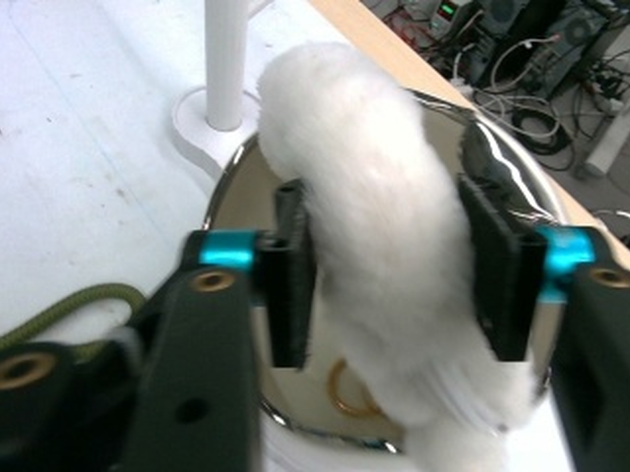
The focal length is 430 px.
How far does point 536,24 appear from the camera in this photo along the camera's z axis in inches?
51.92

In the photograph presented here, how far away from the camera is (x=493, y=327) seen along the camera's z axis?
8.8 centimetres

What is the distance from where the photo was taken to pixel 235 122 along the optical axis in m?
0.254

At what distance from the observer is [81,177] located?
237 millimetres

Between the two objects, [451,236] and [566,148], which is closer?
[451,236]

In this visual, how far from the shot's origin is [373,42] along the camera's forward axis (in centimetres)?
36.4

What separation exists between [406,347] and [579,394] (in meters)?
0.043

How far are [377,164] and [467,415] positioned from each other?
65 mm

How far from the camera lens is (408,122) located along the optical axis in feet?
0.331

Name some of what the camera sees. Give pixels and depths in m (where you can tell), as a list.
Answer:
- gold ring (349,392)
- shiny bowl (231,185): 0.155 m

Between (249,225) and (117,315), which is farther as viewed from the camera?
(117,315)

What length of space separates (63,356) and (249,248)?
35mm

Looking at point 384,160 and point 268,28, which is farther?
point 268,28

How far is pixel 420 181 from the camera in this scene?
0.096 m

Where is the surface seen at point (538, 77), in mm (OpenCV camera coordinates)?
(780, -553, 1422)

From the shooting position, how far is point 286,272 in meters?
0.082

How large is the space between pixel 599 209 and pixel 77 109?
55.46 inches

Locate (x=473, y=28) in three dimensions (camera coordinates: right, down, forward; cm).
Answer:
(52.8, -69.1, 137.4)
